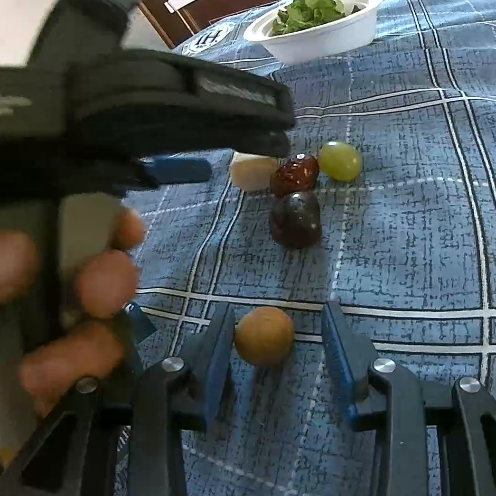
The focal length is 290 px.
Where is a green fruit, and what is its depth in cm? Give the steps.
Location: (341, 163)
Endpoints: (318, 155), (361, 166)
Span in the image = √((361 − 318)² + (166 − 155)²) = 44 px
Actual span ≈ 2.5 cm
Distance = focal length × actual span / span in the image = 290 × 2.5 / 44 = 16.5 cm
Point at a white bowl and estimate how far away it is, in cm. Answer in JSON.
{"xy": [354, 30], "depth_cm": 19.8}
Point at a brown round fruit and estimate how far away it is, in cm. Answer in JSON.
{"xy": [264, 334], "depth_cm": 11.4}
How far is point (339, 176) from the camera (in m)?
0.156
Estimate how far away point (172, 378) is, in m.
0.071
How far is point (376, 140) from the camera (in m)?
0.166
